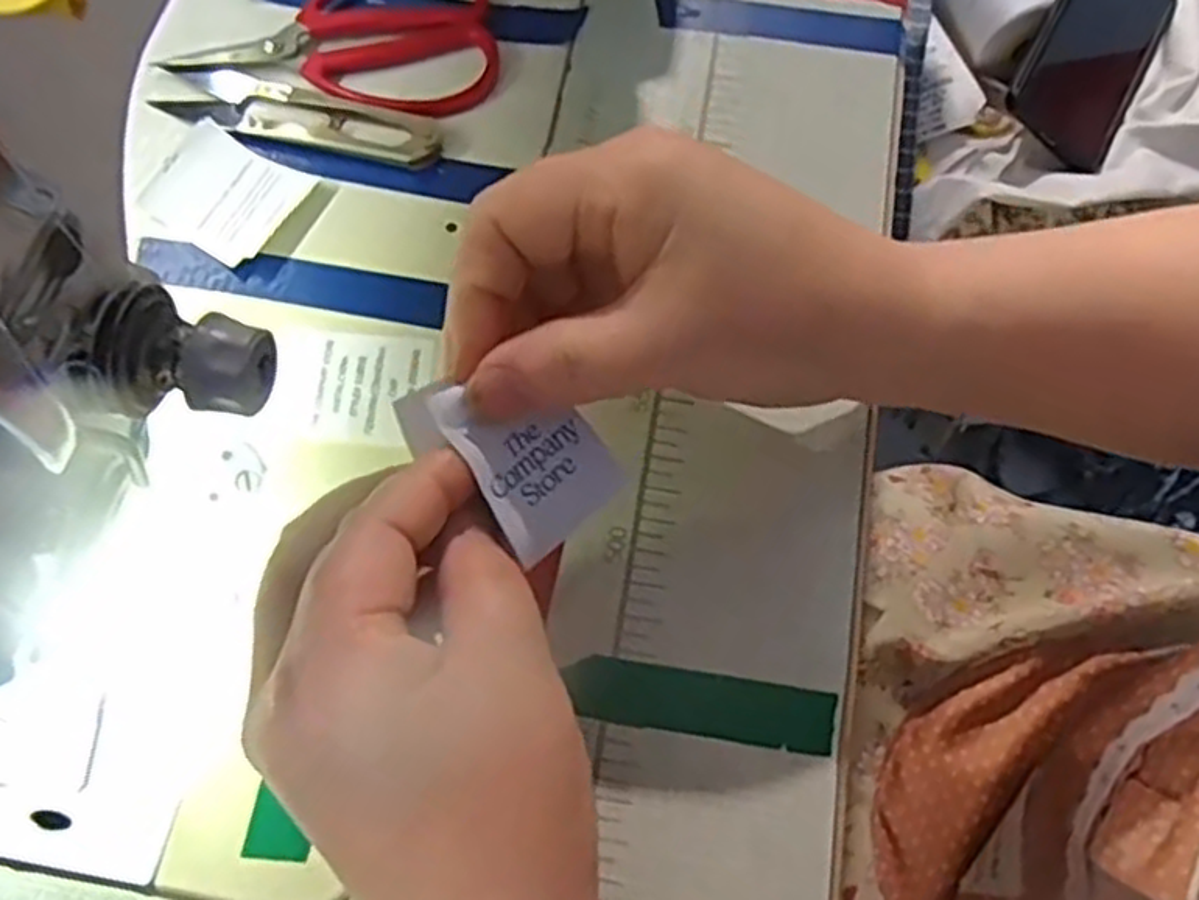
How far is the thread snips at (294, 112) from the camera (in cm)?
33.7
